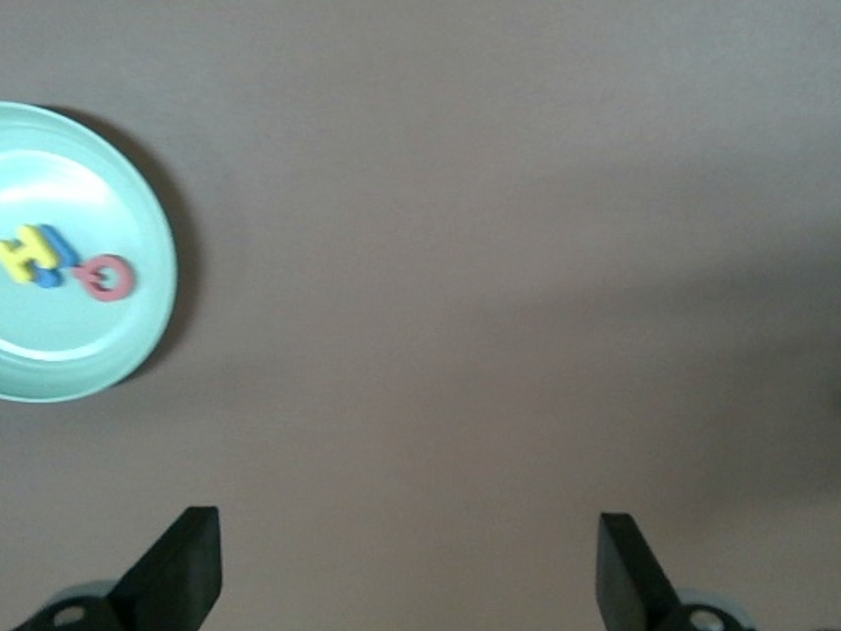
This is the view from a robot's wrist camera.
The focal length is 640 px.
Measured left/right from the fingertips, the mint green plate near (133,346) sits 20.9 centimetres to the left.
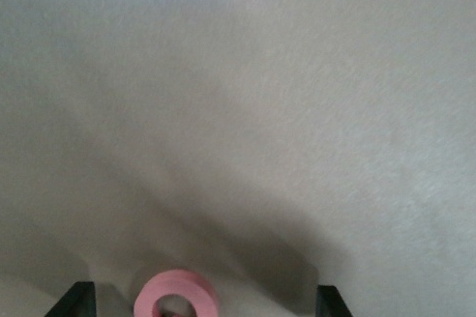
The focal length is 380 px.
Measured left/right from the fingertips, the pink looped letter near (175,312) sits 1.2 centimetres to the left.
